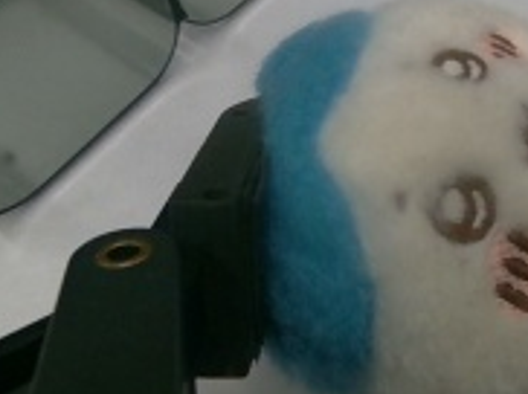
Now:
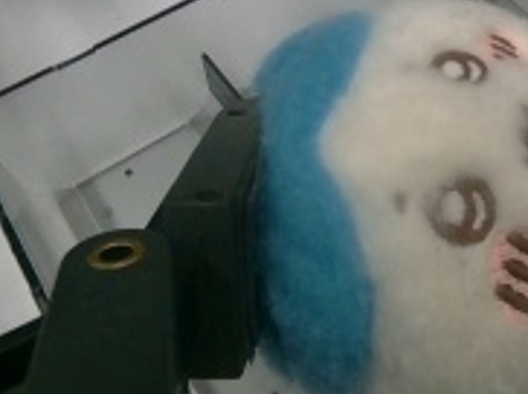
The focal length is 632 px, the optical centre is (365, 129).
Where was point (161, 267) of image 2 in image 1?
on the gripper
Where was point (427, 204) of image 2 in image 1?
moved
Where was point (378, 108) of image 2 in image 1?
moved
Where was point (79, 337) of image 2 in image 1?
on the gripper
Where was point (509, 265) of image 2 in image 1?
moved
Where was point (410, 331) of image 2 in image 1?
moved
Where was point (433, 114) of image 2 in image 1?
moved
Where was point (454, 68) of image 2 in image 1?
moved
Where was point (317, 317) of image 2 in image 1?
moved
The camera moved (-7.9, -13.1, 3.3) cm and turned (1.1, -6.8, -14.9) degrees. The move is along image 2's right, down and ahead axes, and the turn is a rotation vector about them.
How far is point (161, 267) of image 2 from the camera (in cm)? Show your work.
In image 1: it moves with the camera, so can't triangulate
Depth ≈ 6.7 cm
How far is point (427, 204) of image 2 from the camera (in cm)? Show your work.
In image 1: it moved, so can't triangulate
Depth ≈ 7.7 cm
